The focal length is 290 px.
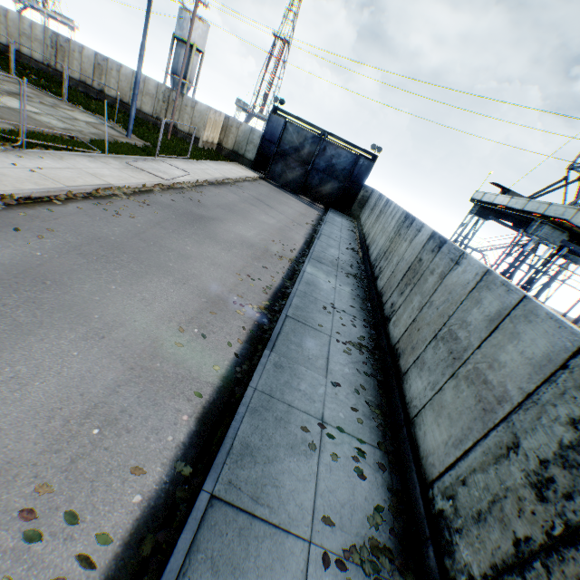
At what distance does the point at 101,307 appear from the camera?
5641 mm

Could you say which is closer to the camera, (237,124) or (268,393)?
(268,393)

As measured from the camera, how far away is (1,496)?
9.64 ft

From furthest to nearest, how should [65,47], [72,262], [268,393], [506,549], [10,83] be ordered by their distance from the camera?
[65,47]
[10,83]
[72,262]
[268,393]
[506,549]

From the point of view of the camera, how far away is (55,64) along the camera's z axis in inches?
1042

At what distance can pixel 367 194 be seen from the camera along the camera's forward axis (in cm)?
2891

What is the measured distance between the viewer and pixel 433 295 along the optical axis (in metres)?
6.76

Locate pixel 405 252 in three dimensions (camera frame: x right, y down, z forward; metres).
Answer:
(4.04, -1.32, 10.14)

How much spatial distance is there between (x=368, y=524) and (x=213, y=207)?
13405 mm

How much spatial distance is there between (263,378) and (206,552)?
8.95 ft

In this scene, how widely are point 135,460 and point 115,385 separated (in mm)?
1237

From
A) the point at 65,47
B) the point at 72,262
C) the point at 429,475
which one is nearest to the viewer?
the point at 429,475

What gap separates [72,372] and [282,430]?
3.33m

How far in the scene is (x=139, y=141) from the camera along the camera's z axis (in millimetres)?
18812

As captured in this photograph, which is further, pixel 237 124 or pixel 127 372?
pixel 237 124

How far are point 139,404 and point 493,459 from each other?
4778mm

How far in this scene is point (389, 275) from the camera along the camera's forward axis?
420 inches

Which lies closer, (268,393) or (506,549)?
(506,549)

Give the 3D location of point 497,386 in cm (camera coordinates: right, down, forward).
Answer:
(280, 130, 390)

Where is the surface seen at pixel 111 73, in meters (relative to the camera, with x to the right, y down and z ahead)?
(-16.00, -19.32, 25.92)

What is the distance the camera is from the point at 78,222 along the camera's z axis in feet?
26.0

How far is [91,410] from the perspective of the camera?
13.1 ft

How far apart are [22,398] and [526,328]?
671cm
